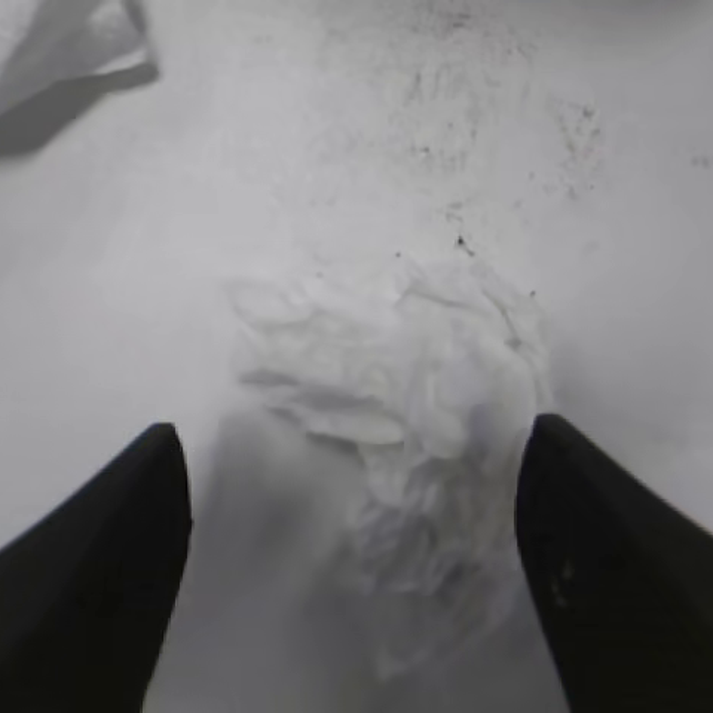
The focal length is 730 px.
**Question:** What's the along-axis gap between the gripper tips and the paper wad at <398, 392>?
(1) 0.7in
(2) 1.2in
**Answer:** (1)

